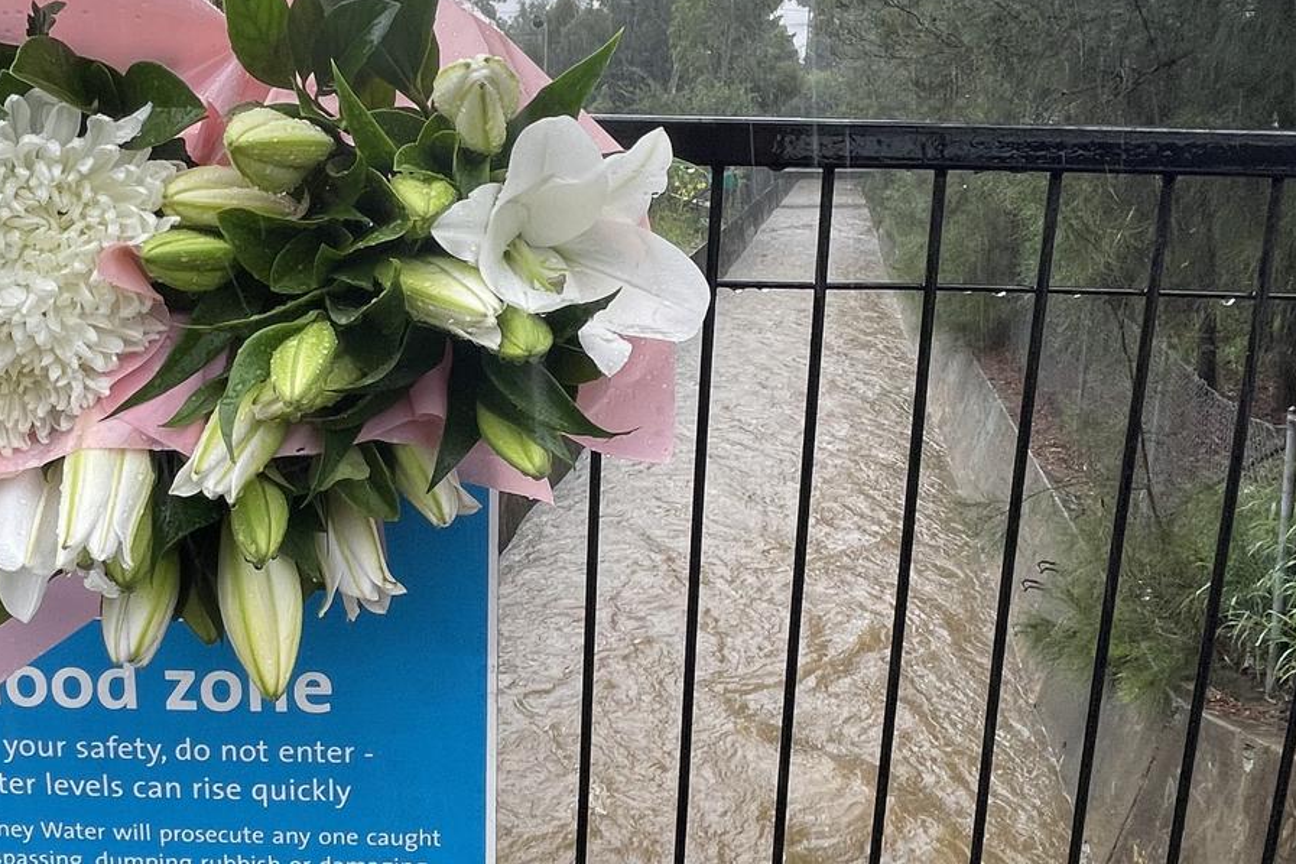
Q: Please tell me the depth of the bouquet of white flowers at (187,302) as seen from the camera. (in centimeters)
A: 66.2 centimeters.
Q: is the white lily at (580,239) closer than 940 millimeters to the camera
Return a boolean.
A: True
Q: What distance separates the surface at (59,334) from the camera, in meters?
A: 0.614 meters.
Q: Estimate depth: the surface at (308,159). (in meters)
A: 0.632 meters.
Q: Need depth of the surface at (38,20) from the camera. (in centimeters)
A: 65.3 centimeters.
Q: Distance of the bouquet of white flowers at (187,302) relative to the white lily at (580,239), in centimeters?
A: 17.6 centimeters.
